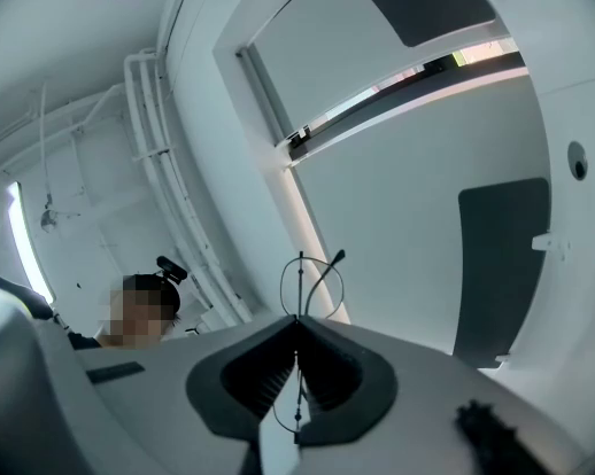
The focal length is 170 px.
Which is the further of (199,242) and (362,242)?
(199,242)

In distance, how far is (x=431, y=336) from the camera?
0.782 m

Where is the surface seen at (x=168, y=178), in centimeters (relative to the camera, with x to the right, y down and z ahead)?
(-131.4, -59.2, 146.6)

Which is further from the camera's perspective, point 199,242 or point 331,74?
point 199,242

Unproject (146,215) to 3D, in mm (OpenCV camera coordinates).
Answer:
(-1714, -242, 1592)

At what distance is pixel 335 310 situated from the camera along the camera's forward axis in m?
1.194

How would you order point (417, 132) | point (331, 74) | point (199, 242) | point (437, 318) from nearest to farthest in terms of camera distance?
point (417, 132)
point (331, 74)
point (437, 318)
point (199, 242)

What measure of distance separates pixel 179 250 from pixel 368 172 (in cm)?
196.4

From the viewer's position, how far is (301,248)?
3.420 ft

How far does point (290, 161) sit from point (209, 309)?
1.946 meters

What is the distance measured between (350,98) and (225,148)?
83.7cm

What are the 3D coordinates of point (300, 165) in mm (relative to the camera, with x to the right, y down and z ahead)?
(15, -392, 899)

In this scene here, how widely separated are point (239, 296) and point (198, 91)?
214.1 centimetres

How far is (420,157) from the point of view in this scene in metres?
0.510

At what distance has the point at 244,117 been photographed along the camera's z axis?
823 mm

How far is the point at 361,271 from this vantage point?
0.948 m

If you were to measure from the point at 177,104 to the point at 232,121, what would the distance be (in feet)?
4.280

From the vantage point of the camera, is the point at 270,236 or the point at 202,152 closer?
the point at 270,236

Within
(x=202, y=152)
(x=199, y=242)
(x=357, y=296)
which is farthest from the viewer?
(x=199, y=242)

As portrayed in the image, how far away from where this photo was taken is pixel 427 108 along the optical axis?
1.362 feet

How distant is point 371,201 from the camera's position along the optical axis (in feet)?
2.369

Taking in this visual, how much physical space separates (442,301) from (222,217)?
1.908 metres

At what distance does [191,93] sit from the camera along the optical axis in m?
1.057
